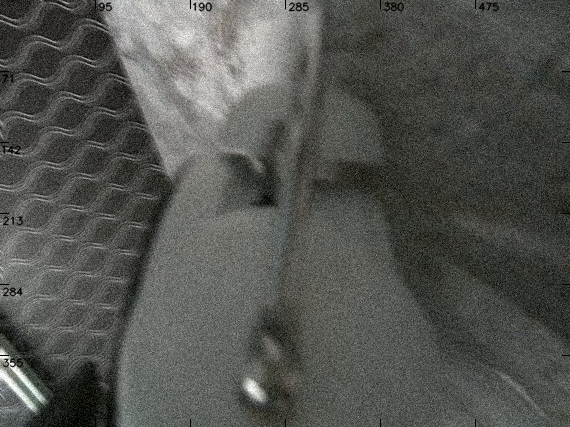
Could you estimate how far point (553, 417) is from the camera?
~10.9 centimetres

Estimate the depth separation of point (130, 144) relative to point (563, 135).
~48.6 centimetres

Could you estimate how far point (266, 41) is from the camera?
~13.4 centimetres

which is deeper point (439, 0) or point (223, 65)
point (223, 65)

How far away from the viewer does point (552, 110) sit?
~7.1 centimetres

